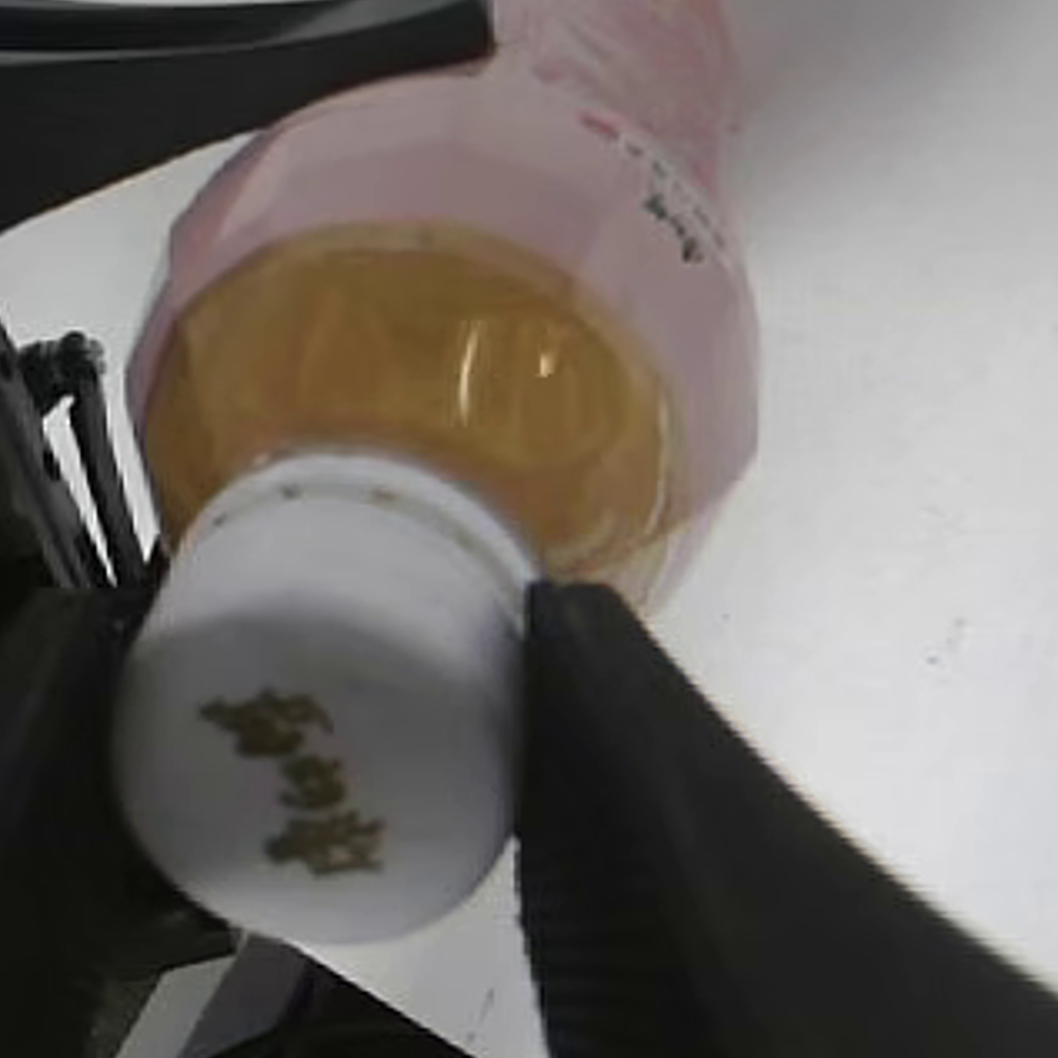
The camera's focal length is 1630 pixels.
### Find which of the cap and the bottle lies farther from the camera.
bottle

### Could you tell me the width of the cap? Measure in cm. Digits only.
2.7

